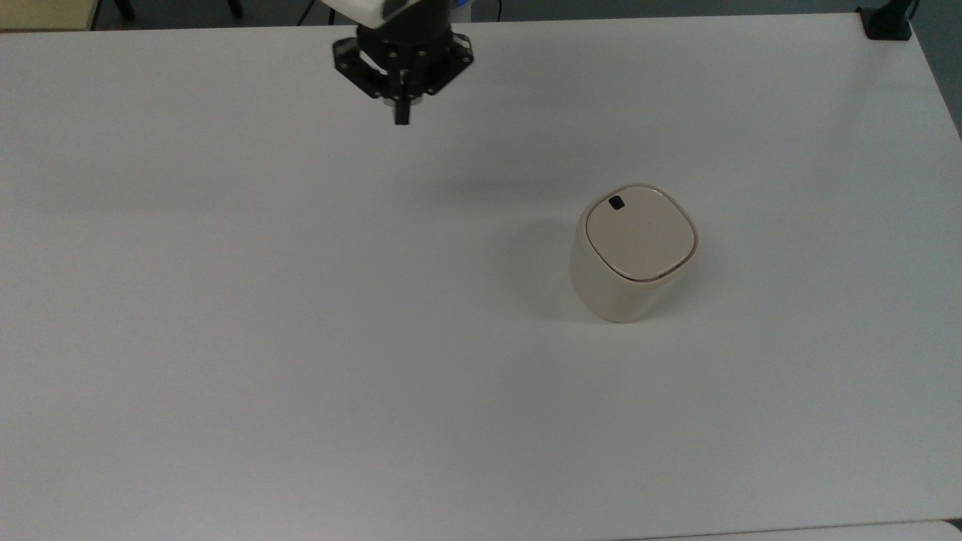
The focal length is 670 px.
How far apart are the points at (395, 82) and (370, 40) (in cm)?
5.0
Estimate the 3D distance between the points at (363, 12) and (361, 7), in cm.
0.4
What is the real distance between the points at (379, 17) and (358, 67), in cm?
13.5
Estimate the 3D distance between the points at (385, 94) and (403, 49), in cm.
6.1
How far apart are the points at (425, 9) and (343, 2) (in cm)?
8.1
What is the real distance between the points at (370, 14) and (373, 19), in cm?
0.6
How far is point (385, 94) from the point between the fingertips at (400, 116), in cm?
4.5
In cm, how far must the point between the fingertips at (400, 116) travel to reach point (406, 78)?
4.6
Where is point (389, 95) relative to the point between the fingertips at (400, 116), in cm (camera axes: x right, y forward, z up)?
-0.4, -4.7, 0.9
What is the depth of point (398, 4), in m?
0.49
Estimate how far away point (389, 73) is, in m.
0.60
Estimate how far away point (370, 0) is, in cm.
46.1
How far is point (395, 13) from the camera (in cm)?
52.4
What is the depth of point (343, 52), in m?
0.59
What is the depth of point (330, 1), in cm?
47.2
